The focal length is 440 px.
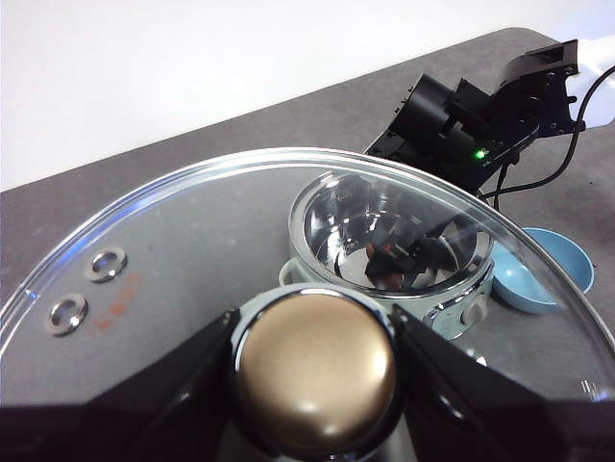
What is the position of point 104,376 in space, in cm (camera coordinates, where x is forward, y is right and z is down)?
(15.5, -7.4, 5.1)

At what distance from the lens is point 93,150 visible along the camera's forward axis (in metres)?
0.838

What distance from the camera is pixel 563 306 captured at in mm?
168

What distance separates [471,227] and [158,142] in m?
0.816

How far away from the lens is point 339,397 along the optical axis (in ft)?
0.325

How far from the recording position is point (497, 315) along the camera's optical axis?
51.8 cm

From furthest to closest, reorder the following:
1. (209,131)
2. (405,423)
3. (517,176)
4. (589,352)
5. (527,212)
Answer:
1. (209,131)
2. (517,176)
3. (527,212)
4. (589,352)
5. (405,423)

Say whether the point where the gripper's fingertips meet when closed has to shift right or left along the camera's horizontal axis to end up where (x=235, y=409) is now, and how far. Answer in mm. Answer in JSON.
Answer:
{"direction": "left", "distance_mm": 19}

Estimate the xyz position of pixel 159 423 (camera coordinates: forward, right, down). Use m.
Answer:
(0.076, -0.027, 0.033)

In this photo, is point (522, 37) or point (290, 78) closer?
point (290, 78)

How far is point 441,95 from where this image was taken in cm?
39.6

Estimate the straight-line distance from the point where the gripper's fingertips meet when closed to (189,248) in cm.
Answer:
7.9

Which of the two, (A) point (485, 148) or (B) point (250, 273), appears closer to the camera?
(B) point (250, 273)

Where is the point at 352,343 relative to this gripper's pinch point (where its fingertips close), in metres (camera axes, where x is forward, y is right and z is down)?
(-0.027, 0.009, 0.000)

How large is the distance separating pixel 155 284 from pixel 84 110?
0.737 metres

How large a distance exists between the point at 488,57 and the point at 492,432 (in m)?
1.154

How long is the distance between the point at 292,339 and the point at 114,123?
840mm

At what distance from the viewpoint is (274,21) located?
2.774ft

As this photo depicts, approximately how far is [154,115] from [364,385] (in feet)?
2.822

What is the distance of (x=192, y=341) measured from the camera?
10.6cm

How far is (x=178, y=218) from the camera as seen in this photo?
0.634 ft

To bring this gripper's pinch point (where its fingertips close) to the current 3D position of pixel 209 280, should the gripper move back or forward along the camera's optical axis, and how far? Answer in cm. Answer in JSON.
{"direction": "forward", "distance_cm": 4.9}

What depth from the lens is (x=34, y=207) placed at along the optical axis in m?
0.786

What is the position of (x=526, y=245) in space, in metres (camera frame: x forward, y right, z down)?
(0.183, 0.088, 0.006)

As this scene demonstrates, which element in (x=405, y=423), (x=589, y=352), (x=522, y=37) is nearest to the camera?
(x=405, y=423)

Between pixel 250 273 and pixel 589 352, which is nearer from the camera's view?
pixel 589 352

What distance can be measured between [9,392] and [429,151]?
36.4 centimetres
